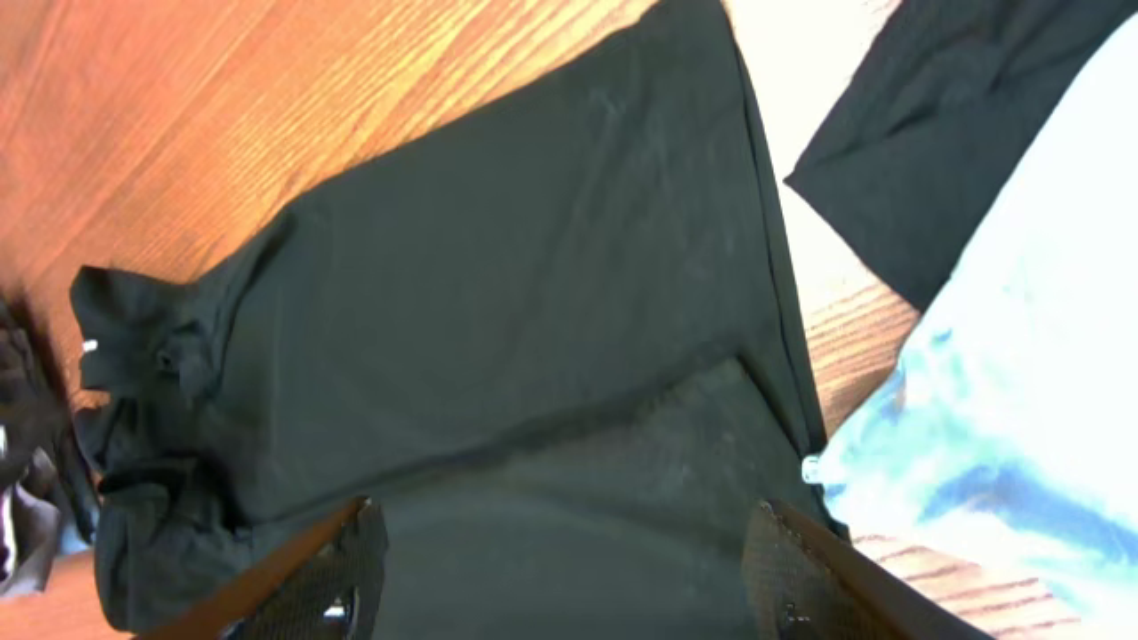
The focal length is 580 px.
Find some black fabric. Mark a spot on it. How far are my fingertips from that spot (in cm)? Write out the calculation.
Where the fingertips would meet: pixel (562, 529), depth ≈ 9.5 cm
Black fabric: pixel (969, 68), depth ≈ 19.8 cm
Ahead = object depth − fingertip depth = 19.8 − 9.5 = 10.3 cm
Right of the fingertips ≈ 14.1 cm
Down from the fingertips ≈ -12.1 cm
Straight-line distance = √(ahead² + right² + down²) = √(10.3² + 14.1² + (-12.1)²) = 21.2 cm
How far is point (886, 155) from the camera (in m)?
0.209
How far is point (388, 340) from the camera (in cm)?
35.2
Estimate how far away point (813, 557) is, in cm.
7.1
